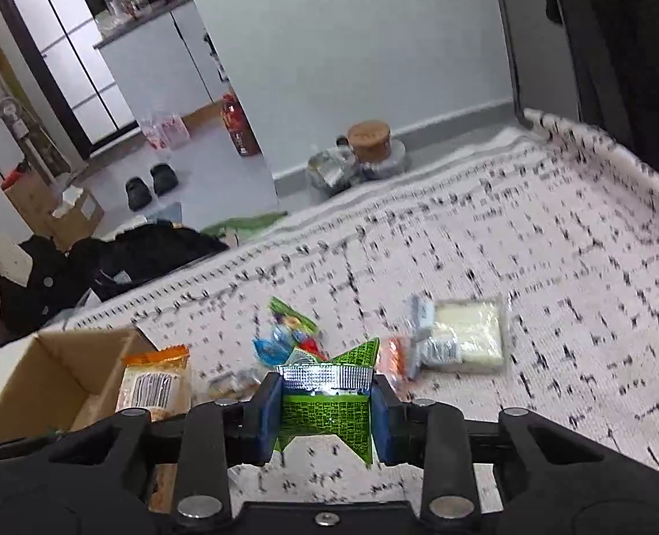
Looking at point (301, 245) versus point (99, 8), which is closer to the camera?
point (301, 245)

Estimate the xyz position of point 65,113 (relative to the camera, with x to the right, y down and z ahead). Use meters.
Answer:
(-1.986, -1.178, 2.649)

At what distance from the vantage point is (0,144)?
2126mm

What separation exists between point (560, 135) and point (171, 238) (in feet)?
3.473

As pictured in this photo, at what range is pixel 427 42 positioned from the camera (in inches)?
48.75

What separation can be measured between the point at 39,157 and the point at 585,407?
3349 millimetres

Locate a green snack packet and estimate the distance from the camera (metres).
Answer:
(327, 407), 0.128 metres

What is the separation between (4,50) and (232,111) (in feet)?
7.451

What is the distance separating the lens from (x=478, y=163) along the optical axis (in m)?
0.456

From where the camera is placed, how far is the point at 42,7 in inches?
83.16

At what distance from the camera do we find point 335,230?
1.518ft

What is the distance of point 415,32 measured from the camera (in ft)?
3.985

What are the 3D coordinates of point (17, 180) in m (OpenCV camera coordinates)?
(-1.433, -0.414, 1.569)

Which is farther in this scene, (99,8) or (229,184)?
(99,8)

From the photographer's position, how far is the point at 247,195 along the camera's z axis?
1.590 m

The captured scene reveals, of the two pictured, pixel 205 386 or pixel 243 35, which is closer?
pixel 205 386

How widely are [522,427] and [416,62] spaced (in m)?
1.417

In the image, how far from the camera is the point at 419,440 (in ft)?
0.288
